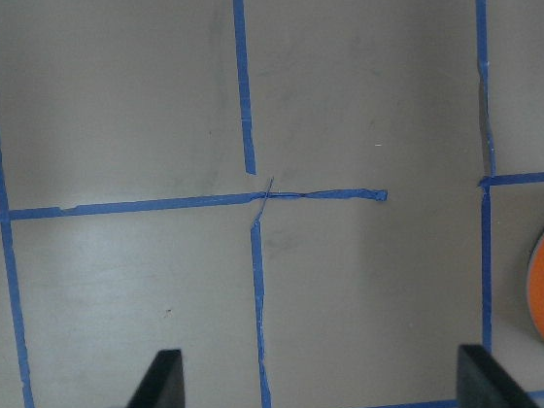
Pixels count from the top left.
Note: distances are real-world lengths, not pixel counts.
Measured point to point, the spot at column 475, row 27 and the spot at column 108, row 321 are 46.6cm apart.
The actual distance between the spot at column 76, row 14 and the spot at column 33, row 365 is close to 34.9cm.
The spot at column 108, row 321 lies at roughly 45.9cm from the camera.
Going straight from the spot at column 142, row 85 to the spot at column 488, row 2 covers 34.5cm.
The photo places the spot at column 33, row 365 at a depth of 46.3cm.
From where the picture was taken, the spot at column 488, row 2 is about 43.0cm away.
